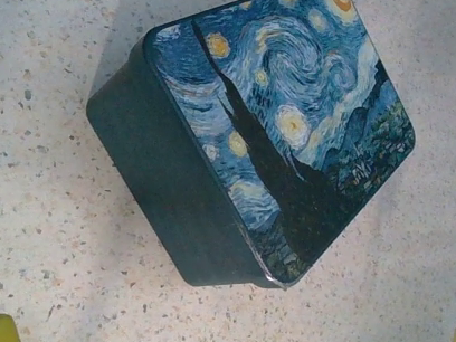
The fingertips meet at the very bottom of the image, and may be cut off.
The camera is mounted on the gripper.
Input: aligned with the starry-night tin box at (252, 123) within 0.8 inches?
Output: Yes
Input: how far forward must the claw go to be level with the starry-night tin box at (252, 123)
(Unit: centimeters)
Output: Around 12.6 centimeters
